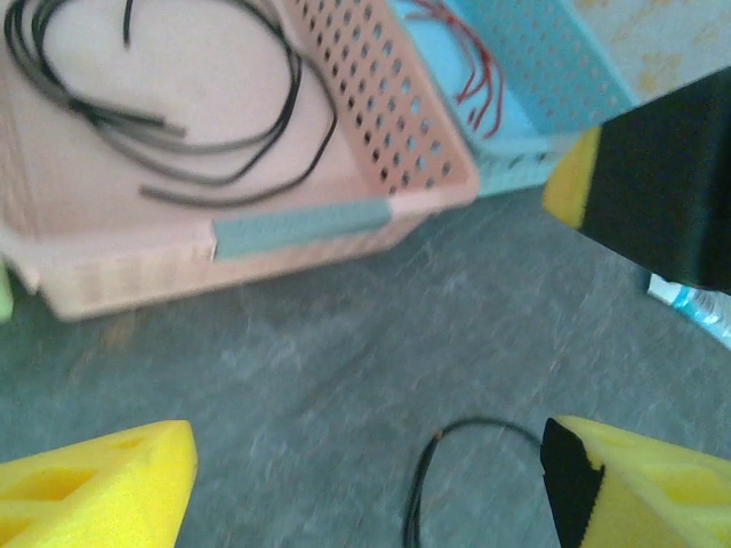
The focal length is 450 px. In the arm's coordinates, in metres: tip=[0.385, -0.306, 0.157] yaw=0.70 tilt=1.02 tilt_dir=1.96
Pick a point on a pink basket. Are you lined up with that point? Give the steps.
Pink basket: at (99, 248)
Where the gripper would land if lowered straight down: (233, 483)
Offset right in the image ≈ -0.067 m
Offset up in the image ≈ 0.060 m
Image right, in the arm's axes = (cos(yaw), sin(yaw)) = (cos(0.70), sin(0.70)) = (0.765, 0.644)
Image up, in the arm's axes = (-sin(yaw), cos(yaw)) = (-0.644, 0.765)
Move = offset right × image right + offset up × image up = -0.067 × (0.765, 0.644) + 0.060 × (-0.644, 0.765) = (-0.090, 0.003) m
Target = tip + move = (0.385, -0.306) + (-0.090, 0.003) = (0.295, -0.303) m
Length of the move = √((-0.090)² + 0.003²) = 0.090 m
Lined up (within 0.02 m)? 0.090 ≥ 0.02, so no
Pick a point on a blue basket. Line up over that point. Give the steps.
Blue basket: at (564, 88)
Where the gripper would land if lowered straight down: (233, 483)
Offset right in the image ≈ 0.236 m
Offset up in the image ≈ 0.322 m
Image right, in the arm's axes = (cos(yaw), sin(yaw)) = (cos(0.70), sin(0.70)) = (0.765, 0.644)
Image up, in the arm's axes = (-sin(yaw), cos(yaw)) = (-0.644, 0.765)
Move = offset right × image right + offset up × image up = 0.236 × (0.765, 0.644) + 0.322 × (-0.644, 0.765) = (-0.027, 0.398) m
Target = tip + move = (0.385, -0.306) + (-0.027, 0.398) = (0.358, 0.092) m
Length of the move = √((-0.027)² + 0.398²) = 0.399 m
Already lined up (within 0.02 m)? 0.399 ≥ 0.02, so no
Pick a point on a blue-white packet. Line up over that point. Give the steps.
Blue-white packet: at (706, 308)
Where the gripper would land if lowered straight down: (233, 483)
Offset right in the image ≈ 0.393 m
Offset up in the image ≈ 0.150 m
Image right, in the arm's axes = (cos(yaw), sin(yaw)) = (cos(0.70), sin(0.70)) = (0.765, 0.644)
Image up, in the arm's axes = (-sin(yaw), cos(yaw)) = (-0.644, 0.765)
Move = offset right × image right + offset up × image up = 0.393 × (0.765, 0.644) + 0.150 × (-0.644, 0.765) = (0.204, 0.368) m
Target = tip + move = (0.385, -0.306) + (0.204, 0.368) = (0.589, 0.062) m
Length of the move = √(0.204² + 0.368²) = 0.421 m
Already lined up (within 0.02 m)? 0.421 ≥ 0.02, so no
